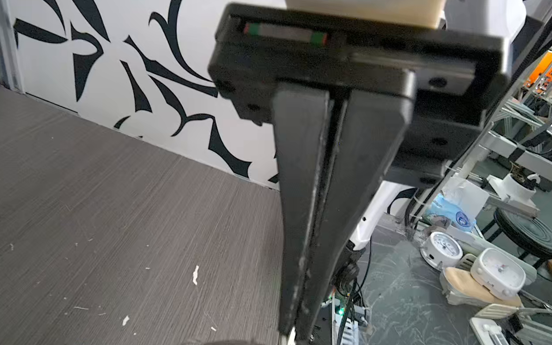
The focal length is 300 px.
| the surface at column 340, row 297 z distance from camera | 49.3 centimeters |
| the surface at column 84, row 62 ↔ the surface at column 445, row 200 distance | 96.3 centimeters |
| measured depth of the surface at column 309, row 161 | 9.6 centimeters |
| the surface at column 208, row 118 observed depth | 73.8 centimeters |
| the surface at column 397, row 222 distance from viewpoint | 75.7 centimeters |
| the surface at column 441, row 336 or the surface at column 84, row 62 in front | the surface at column 441, row 336 |
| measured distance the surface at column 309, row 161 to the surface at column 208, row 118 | 67.4 centimeters |
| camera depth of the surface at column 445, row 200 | 80.1 centimeters |
